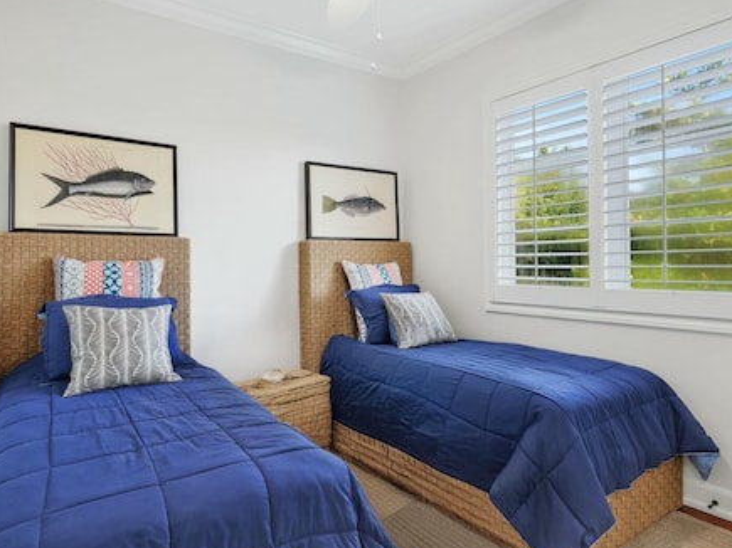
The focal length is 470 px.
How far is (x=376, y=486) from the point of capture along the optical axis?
8.29ft

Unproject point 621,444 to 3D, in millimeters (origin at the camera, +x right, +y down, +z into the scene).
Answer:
(1022, 689, 2036)

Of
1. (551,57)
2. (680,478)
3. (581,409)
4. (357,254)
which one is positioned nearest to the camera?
(581,409)

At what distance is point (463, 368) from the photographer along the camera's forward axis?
92.1 inches

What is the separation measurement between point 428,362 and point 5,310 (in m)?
2.11

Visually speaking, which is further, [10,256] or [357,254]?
[357,254]

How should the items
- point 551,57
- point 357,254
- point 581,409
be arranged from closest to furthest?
1. point 581,409
2. point 551,57
3. point 357,254

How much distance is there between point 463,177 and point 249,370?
2020 mm

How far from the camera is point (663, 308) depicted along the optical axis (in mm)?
2502

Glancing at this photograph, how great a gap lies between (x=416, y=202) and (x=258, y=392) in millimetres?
1976

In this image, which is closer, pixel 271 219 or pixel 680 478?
pixel 680 478

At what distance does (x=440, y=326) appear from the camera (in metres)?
3.05

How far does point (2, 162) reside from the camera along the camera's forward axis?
6.96 ft

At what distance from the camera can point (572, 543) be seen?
5.68 ft

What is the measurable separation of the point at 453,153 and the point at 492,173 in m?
0.39

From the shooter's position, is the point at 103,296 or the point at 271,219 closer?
the point at 103,296

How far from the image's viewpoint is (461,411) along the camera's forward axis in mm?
2176

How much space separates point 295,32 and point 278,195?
3.63 ft

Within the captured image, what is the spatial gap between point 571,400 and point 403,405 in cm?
81

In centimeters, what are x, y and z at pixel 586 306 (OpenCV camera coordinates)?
(123, 18, 279)

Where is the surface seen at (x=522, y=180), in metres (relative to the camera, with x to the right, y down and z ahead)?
(0.98, -0.60, 3.09)

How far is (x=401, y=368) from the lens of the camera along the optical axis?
256 cm

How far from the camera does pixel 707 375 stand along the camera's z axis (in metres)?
2.39
